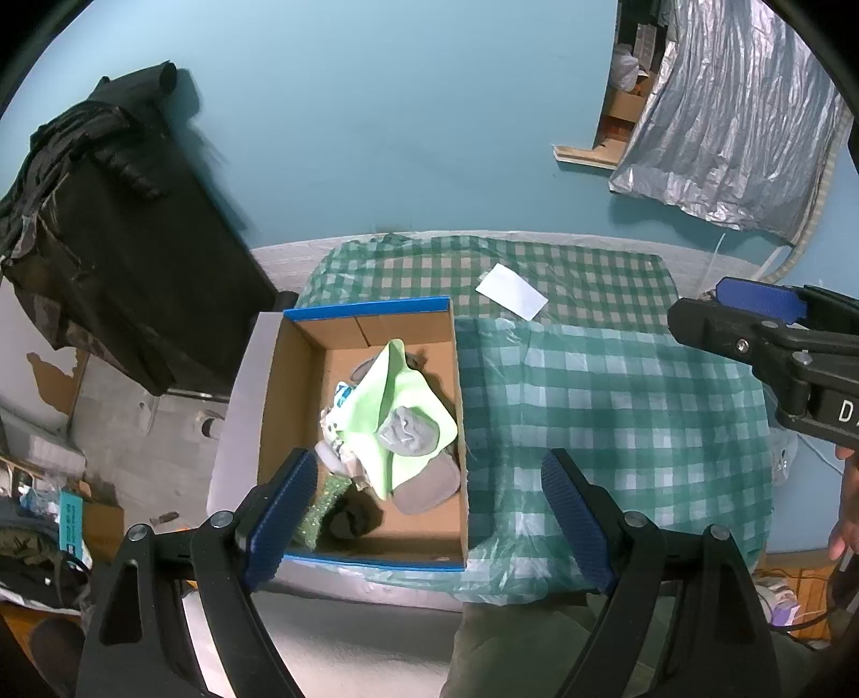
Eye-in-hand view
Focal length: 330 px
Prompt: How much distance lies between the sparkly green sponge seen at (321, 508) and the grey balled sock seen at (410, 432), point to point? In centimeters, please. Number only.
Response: 13.6

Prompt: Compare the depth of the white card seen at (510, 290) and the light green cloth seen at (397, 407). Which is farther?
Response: white card

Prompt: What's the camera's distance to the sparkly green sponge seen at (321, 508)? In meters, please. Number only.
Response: 0.333

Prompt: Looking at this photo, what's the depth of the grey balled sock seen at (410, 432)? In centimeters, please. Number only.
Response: 34.8

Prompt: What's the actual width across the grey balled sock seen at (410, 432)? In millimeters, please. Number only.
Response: 64

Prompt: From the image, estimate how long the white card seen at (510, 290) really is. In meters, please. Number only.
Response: 0.196

